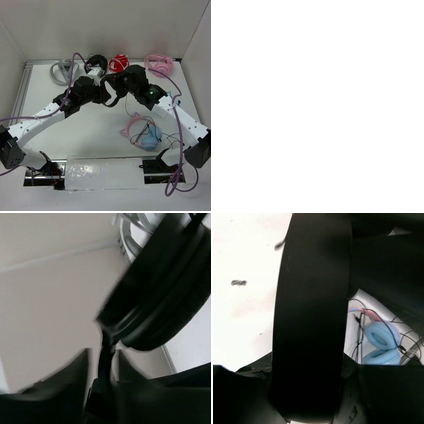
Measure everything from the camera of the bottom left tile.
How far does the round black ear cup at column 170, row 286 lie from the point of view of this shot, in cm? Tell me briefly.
Close to 10 centimetres.
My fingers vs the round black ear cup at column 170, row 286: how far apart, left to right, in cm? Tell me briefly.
4 centimetres right to line up with the round black ear cup at column 170, row 286.
